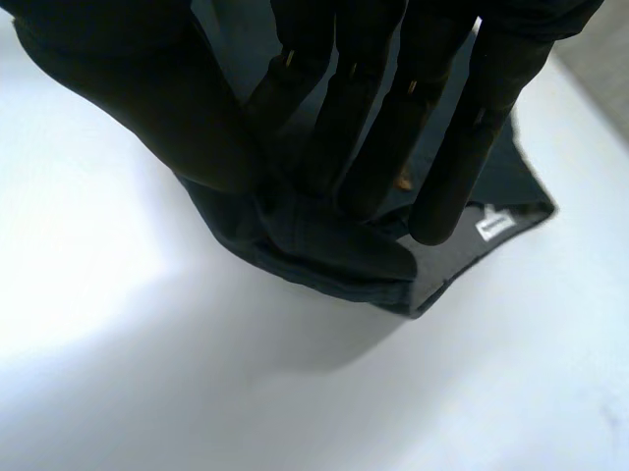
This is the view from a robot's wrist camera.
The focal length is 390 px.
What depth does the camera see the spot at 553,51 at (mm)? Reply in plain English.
It's roughly 617 millimetres from the lens.
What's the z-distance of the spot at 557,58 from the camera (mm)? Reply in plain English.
It's about 611 millimetres away.
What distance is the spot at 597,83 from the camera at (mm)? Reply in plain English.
580 millimetres.
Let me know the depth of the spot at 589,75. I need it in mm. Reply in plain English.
Roughly 586 millimetres.
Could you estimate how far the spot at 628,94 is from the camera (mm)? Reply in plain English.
It's roughly 554 millimetres from the lens.
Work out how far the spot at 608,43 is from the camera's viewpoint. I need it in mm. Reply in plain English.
About 557 millimetres.
